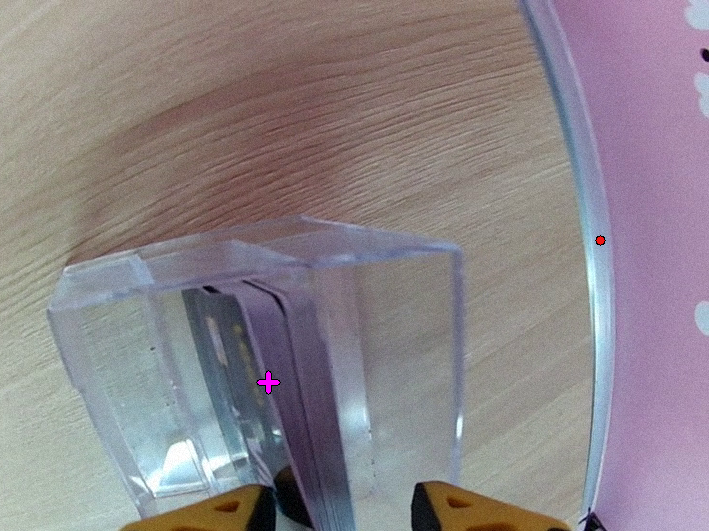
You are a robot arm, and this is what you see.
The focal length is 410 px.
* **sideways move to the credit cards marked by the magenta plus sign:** 16 mm to the left
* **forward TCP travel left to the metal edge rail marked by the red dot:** 165 mm
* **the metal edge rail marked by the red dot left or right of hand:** right
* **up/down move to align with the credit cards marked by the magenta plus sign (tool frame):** 35 mm up
